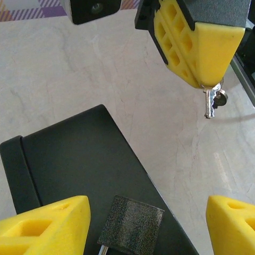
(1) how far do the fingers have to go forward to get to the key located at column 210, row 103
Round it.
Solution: 0.05 m
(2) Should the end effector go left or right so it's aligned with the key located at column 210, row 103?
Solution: right
